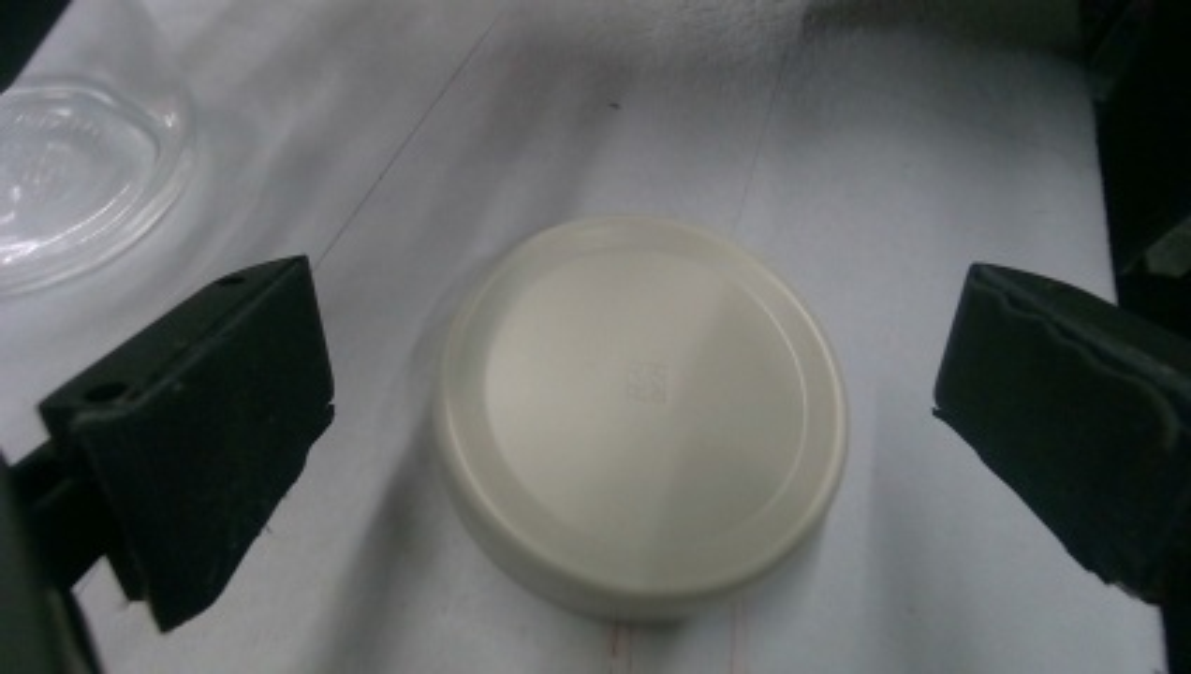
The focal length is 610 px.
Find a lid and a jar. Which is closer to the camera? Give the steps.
Lid: pixel (639, 414), depth ≈ 11.8 cm
Jar: pixel (71, 169), depth ≈ 15.2 cm
Comparison: 11.8 < 15.2
Closer to the camera: lid
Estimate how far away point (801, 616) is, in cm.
12.1
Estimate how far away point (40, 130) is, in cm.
15.7
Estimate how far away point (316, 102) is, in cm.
17.3
